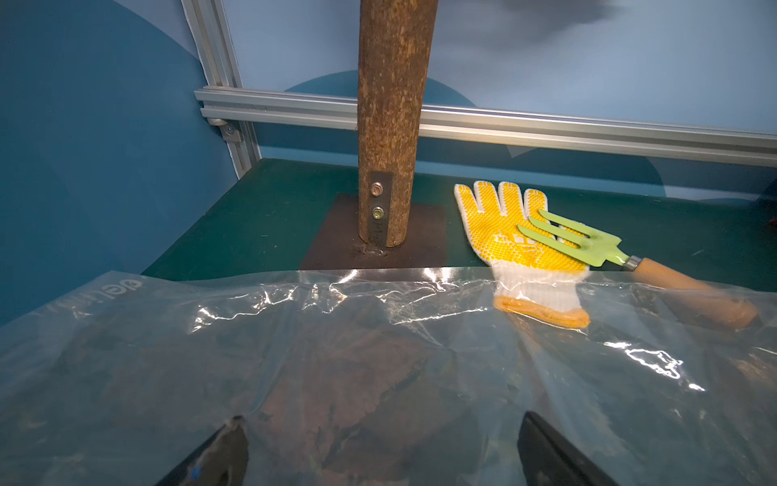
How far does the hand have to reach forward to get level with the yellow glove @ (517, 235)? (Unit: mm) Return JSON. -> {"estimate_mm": 197}
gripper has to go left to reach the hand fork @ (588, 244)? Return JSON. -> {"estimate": false}
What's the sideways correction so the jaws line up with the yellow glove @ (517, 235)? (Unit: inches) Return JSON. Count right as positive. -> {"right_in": 5.5}
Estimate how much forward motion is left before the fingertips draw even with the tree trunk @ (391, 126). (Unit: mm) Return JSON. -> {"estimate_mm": 160}
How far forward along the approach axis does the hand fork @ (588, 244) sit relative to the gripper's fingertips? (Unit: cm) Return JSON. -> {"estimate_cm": 18.4}
